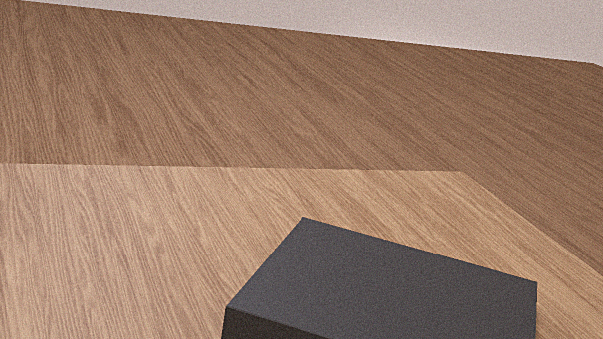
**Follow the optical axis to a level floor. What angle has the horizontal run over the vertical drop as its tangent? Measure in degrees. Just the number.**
69

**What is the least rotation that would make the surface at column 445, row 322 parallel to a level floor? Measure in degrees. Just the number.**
0

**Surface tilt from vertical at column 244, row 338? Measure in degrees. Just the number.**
0

